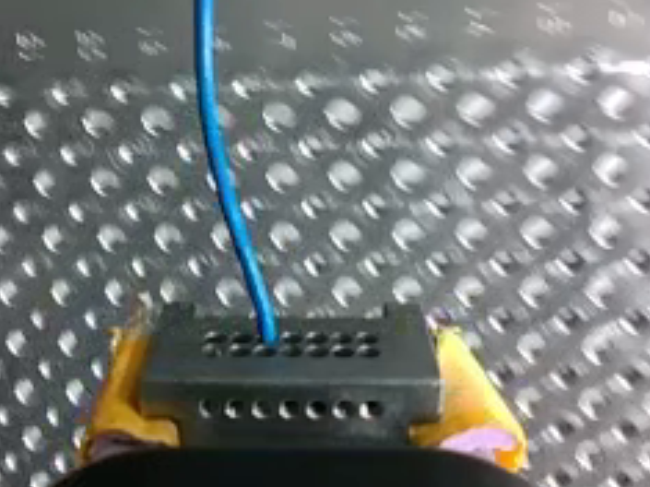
Of pixel column 195, row 482 and pixel column 479, row 427, the more distant from the viewpoint is pixel column 479, row 427.
The vector from pixel column 524, row 283 to pixel column 479, row 427 has a length of 162mm.
Along the camera's viewing axis, pixel column 524, row 283 is 271mm out.
In this image, the depth of pixel column 26, row 112 is roughly 269mm.
The picture puts pixel column 4, row 125 at a depth of 271mm.
